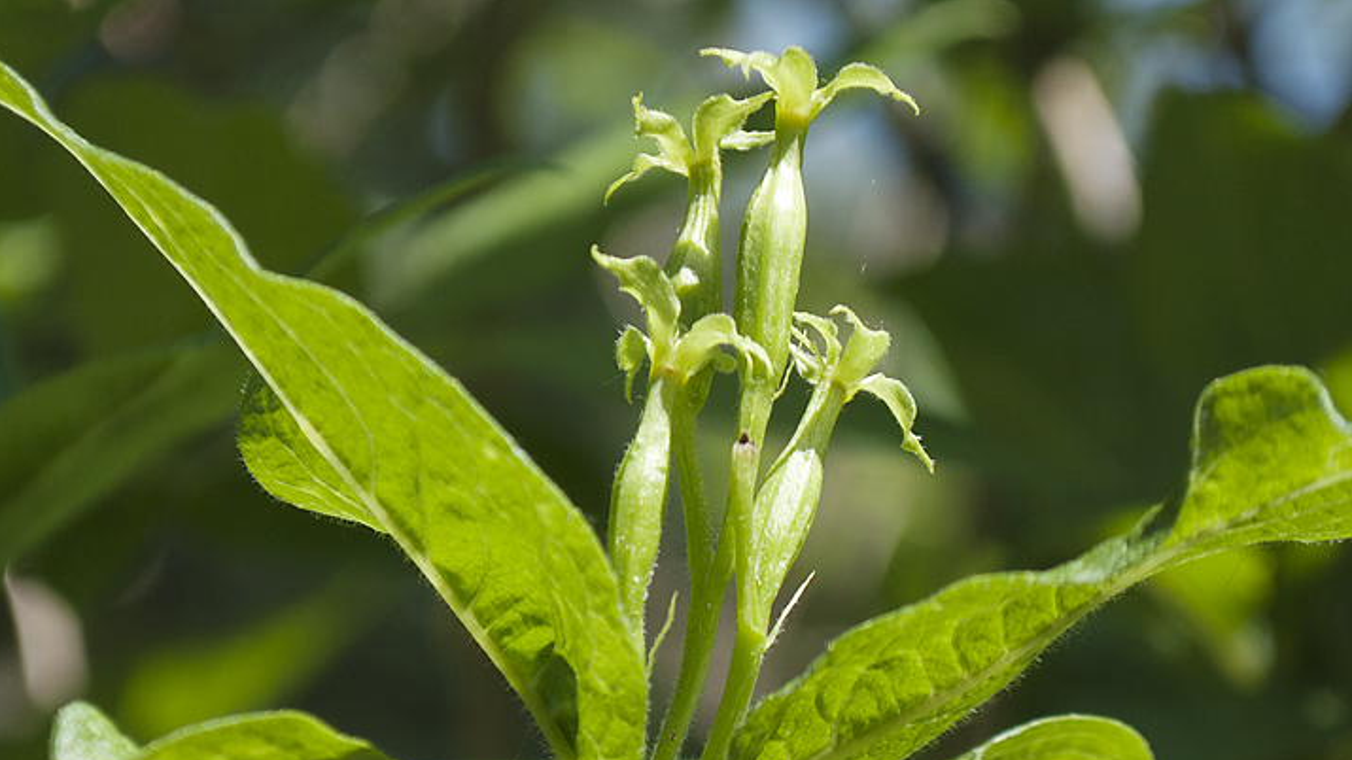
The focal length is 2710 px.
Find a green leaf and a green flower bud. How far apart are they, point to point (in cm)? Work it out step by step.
Green leaf: pixel (1022, 617), depth ≈ 16.1 cm
Green flower bud: pixel (785, 207), depth ≈ 17.1 cm
Gap in the image plane ≈ 2.9 cm
Depth gap = 17.1 - 16.1 = 1.0 cm
Distance = sqrt(gap in the image plane^2 + depth gap^2) = sqrt(2.9^2 + 1.0^2) = 3.1 cm
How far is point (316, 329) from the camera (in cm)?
15.5
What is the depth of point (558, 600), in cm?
16.1
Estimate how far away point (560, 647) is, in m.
0.164
